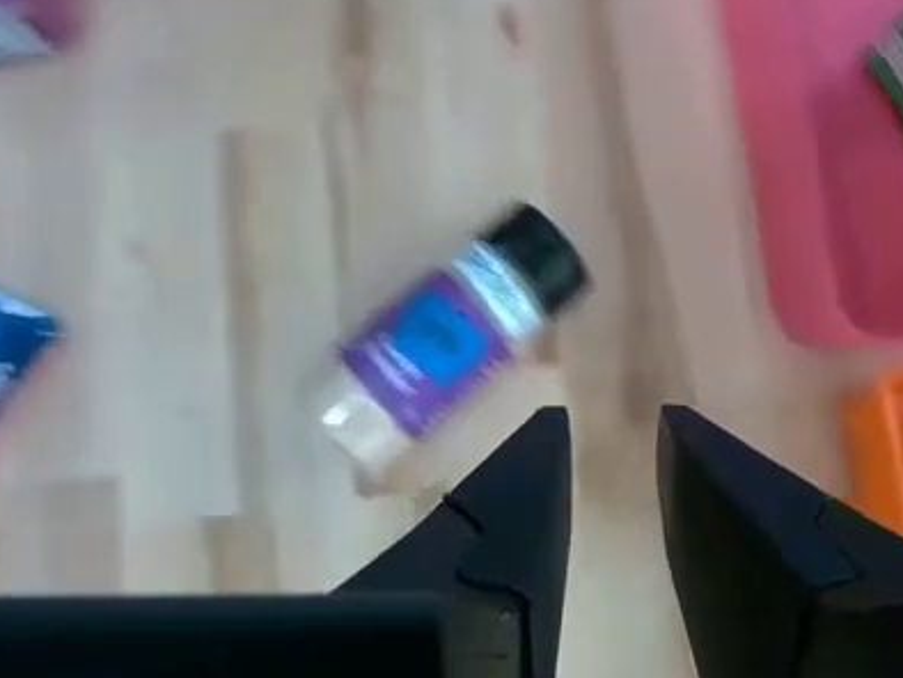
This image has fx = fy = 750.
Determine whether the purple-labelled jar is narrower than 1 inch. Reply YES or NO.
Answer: NO
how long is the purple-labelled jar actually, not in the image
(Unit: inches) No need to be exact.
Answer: 4 inches
